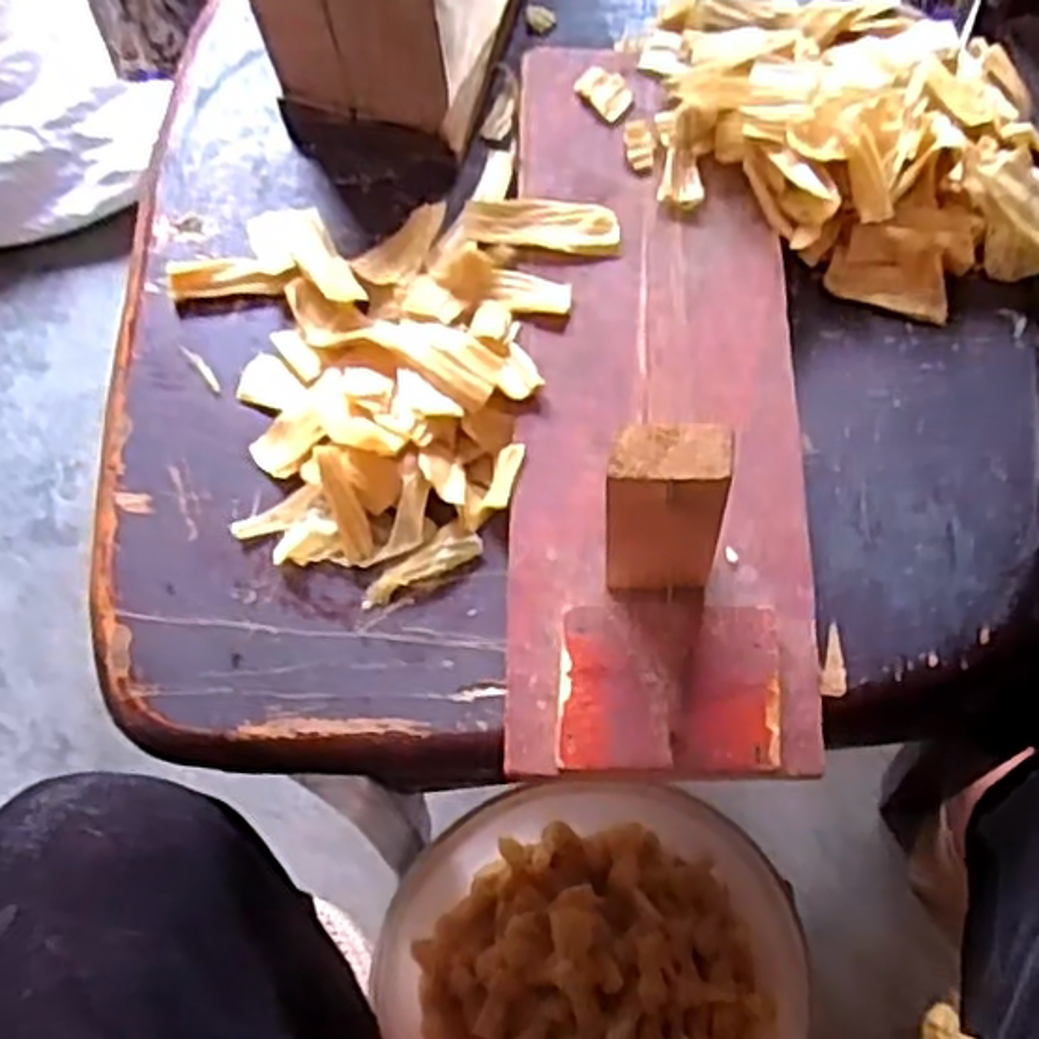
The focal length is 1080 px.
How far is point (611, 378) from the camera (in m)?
0.37
